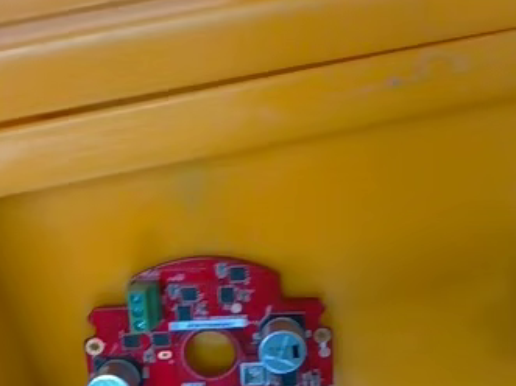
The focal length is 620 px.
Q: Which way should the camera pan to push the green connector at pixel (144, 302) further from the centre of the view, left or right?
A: Right.
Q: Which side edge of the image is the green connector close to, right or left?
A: Left.
